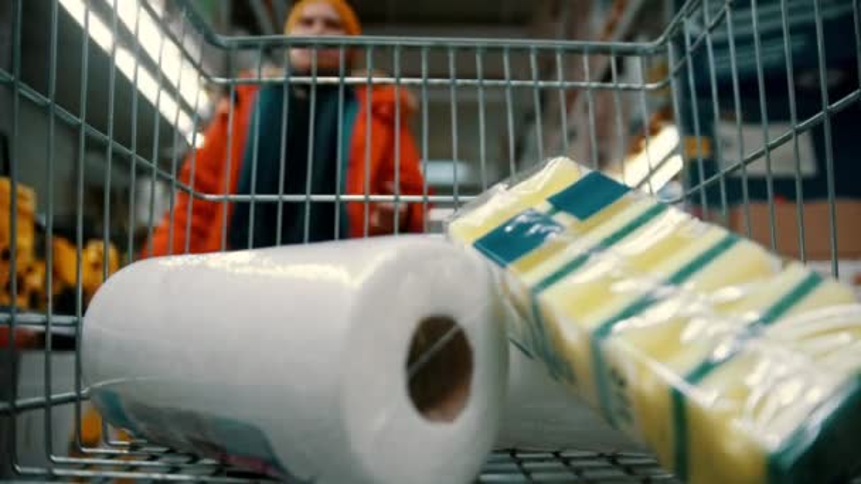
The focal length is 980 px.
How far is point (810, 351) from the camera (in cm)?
107.2
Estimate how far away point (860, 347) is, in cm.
106.5
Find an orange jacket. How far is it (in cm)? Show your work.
Location: (217, 170)
Endpoints: (143, 249), (412, 142)
Span in the image = √((412 - 143)² + (249 - 142)²) = 289 px
Actual span ≈ 67.0 cm
Distance = focal length · actual span / span in the image = 980 · 67.0 / 289 = 227.2 cm
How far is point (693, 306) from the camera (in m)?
1.12
